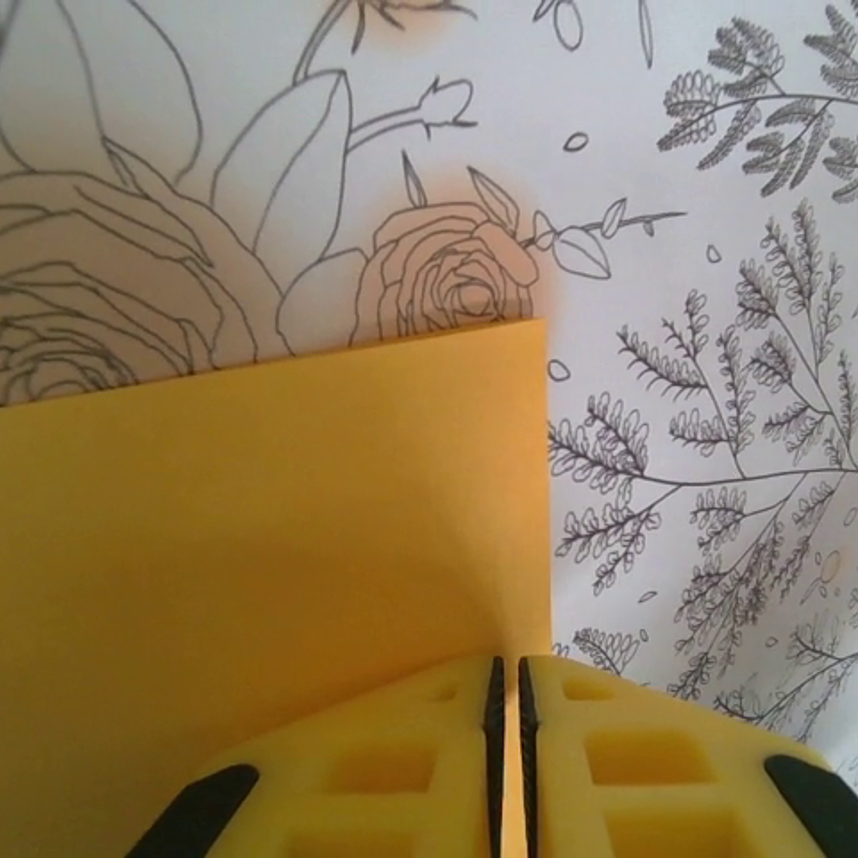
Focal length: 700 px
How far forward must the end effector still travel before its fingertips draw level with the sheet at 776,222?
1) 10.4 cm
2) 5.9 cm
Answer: 2)
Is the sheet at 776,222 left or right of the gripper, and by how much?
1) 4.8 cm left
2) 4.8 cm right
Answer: 2)
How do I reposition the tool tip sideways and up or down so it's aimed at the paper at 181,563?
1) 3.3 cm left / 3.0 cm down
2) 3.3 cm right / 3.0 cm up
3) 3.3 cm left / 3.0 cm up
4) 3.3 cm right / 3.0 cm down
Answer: 3)
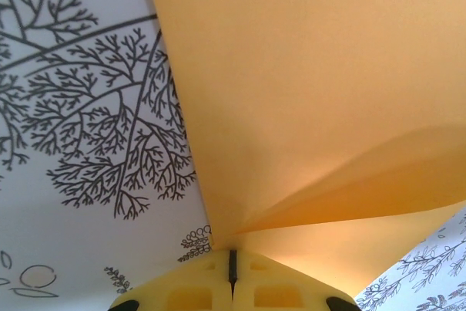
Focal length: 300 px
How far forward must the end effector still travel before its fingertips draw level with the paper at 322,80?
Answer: 1.0 cm
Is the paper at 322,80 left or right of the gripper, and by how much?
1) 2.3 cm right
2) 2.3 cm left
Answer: 1)
